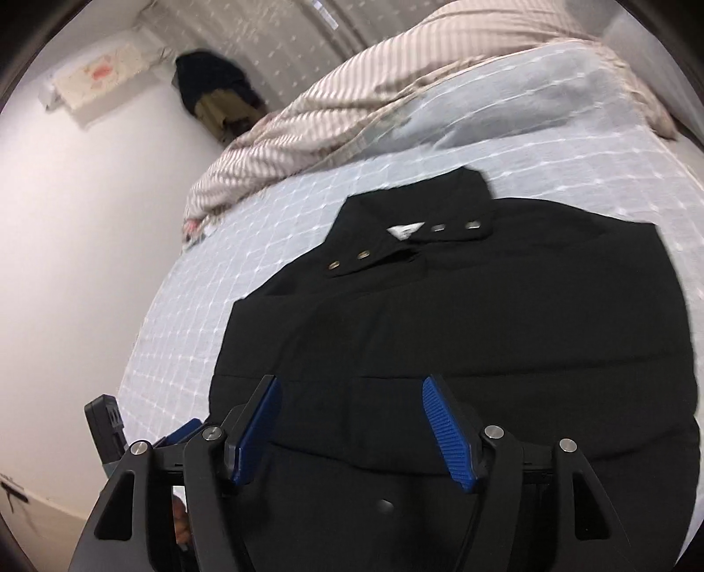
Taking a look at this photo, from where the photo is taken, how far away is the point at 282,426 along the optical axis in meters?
0.257

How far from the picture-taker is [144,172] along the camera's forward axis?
1.109 metres

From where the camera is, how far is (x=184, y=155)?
1.341 m

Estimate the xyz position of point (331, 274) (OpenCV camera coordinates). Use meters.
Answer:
(-0.031, -0.043, 0.361)

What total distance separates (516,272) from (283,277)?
316 mm

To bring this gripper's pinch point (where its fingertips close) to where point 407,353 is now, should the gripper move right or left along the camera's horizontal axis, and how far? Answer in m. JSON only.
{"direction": "right", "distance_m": 0.047}

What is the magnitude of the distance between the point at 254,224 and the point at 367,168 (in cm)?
32.8

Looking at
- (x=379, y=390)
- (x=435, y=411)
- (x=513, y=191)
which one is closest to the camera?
(x=435, y=411)

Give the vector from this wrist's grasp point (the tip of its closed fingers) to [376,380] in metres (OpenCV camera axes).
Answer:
(0.019, 0.032, 0.114)

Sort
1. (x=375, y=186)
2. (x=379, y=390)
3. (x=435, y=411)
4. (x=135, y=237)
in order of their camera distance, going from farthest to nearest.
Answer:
(x=135, y=237), (x=375, y=186), (x=379, y=390), (x=435, y=411)

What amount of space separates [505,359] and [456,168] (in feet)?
0.998

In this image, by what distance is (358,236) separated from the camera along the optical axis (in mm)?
374

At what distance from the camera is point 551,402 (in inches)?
6.15

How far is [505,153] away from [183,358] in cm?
70.6

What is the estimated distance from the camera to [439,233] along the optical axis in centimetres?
30.6

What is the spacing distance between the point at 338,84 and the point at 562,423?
0.770 metres

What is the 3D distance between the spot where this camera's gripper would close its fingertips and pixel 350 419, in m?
0.121

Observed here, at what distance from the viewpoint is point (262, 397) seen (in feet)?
0.315

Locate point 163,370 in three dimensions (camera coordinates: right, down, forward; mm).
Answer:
(-425, 142, 484)

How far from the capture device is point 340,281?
34.9 cm

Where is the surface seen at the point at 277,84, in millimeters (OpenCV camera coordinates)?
(-621, -1768, 1577)

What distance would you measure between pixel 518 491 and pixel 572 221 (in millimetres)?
289

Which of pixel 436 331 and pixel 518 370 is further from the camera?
pixel 436 331

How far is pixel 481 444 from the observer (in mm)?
68

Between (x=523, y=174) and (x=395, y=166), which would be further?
(x=395, y=166)

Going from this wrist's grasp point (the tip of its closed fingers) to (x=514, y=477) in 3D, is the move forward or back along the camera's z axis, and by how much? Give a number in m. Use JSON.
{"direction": "back", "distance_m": 0.078}

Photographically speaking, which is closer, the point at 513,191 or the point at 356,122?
the point at 513,191
